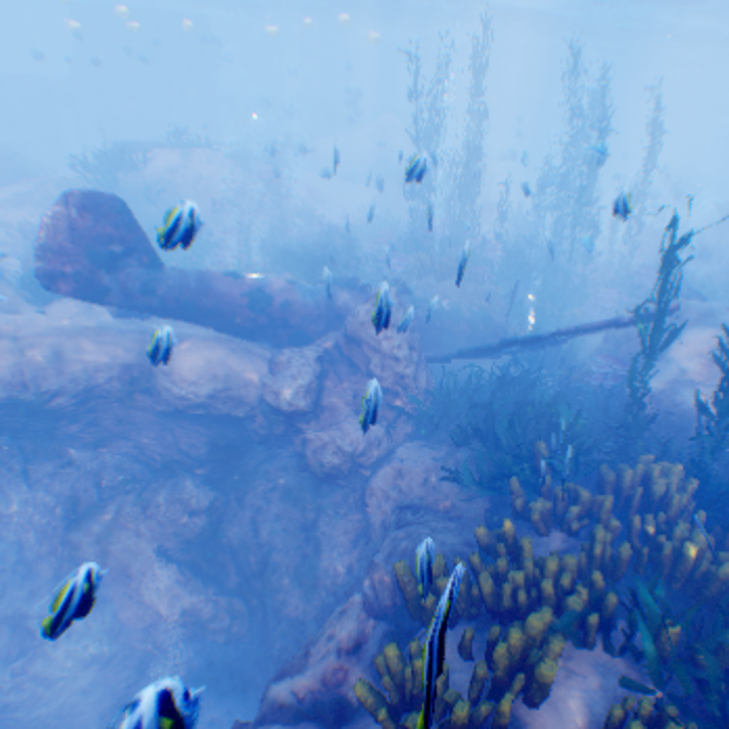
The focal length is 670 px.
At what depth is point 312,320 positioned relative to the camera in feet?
46.8

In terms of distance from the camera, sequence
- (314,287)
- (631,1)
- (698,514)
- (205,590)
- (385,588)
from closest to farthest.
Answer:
1. (698,514)
2. (385,588)
3. (205,590)
4. (314,287)
5. (631,1)

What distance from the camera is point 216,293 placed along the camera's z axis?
1318 cm

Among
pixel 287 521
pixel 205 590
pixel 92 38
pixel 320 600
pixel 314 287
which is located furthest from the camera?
pixel 92 38

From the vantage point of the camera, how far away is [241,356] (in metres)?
13.3

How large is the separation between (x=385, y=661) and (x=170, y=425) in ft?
30.6

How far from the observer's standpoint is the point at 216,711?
14.8 meters

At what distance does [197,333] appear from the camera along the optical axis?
587 inches

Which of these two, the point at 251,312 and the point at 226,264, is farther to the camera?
the point at 226,264

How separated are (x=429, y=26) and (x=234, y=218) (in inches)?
1402

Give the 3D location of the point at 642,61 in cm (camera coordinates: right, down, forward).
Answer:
(2465, -2619, 5938)

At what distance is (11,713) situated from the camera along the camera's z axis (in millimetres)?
12776

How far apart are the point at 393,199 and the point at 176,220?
36.5m

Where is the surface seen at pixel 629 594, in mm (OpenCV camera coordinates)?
(2583, 2246, 6030)

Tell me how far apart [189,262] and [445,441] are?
48.3 ft

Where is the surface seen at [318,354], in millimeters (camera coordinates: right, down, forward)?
(-778, -111, 12599)

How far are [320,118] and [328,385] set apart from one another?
45.9 meters

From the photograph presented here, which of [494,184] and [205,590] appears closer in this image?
[205,590]

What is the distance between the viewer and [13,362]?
43.1 ft

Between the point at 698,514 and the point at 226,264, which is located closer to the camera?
the point at 698,514

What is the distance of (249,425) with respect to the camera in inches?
517

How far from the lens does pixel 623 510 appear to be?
8.59m

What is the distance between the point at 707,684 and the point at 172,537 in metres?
10.5
